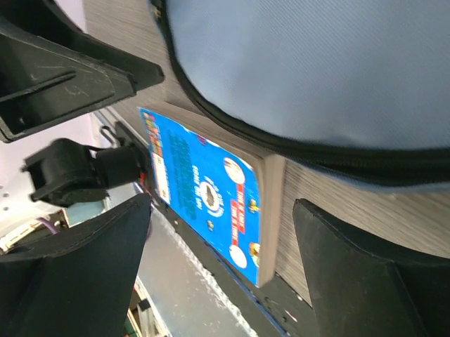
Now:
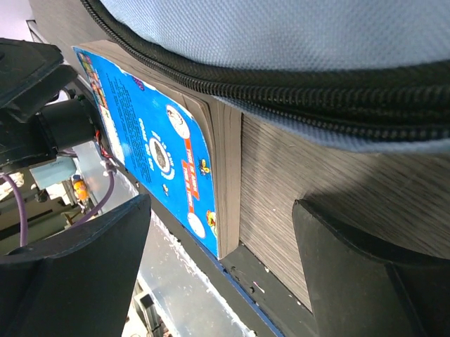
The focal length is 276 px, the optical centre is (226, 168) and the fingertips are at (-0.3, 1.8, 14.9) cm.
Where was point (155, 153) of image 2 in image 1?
[205, 194]
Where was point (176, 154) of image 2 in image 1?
[227, 195]
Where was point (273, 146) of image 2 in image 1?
[309, 190]
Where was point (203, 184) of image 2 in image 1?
[250, 220]
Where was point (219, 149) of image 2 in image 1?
[268, 192]
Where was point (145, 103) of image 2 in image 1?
[204, 155]
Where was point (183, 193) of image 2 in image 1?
[229, 228]
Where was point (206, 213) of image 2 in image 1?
[249, 244]
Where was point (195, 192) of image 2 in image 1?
[241, 227]
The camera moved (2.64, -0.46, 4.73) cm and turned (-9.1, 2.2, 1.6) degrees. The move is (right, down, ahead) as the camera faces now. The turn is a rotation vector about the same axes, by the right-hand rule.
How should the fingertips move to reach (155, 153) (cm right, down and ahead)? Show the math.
In image 1: (205, 194)
Lens distortion: small
Corrected for the turn = (205, 194) rotated by (9.1, -2.2, -1.6) degrees = (194, 151)
Parallax in x = 194 − 155 = 39 px
Pixels from centre = 194 − 226 = -32 px
Depth = (focal length × move right − pixels from centre × move ahead) / parallax = (276 × 2.64 − (-32) × 4.73) / 39 = (728.64 − (-151.36)) / 39 = 880 / 39 = 22.6 cm
Right of the camera = (x − centre x) × depth / focal length = (155 − 226) × 22.6 / 276 = -5.8 cm
Down from the camera = (y − centre y) × depth / focal length = (153 − 168) × 22.6 / 276 = -1.2 cm
From the fingertips = (right, down, depth) − fingertips = (-5.8, -1.2, 22.6) − (-0.3, 1.8, 14.9) = (-5.5, -3.0, 7.7) cm
Would closing now pinch that exact spot? no
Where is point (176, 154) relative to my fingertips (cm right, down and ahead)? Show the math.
In image 1: (227, 195)
Lens distortion: small
Corrected for the turn = (227, 195) rotated by (9.1, -2.2, -1.6) degrees = (217, 151)
Parallax in x = 217 − 176 = 41 px
Pixels from centre = 217 − 226 = -9 px
Depth = (focal length × move right − pixels from centre × move ahead) / parallax = (276 × 2.64 − (-9) × 4.73) / 41 = (728.64 − (-42.57)) / 41 = 771.21 / 41 = 18.8 cm
Right of the camera = (x − centre x) × depth / focal length = (176 − 226) × 18.8 / 276 = -3.4 cm
Down from the camera = (y − centre y) × depth / focal length = (154 − 168) × 18.8 / 276 = -1.0 cm
From the fingertips = (right, down, depth) − fingertips = (-3.4, -1.0, 18.8) − (-0.3, 1.8, 14.9) = (-3.1, -2.8, 3.9) cm
Would closing now pinch that exact spot? no
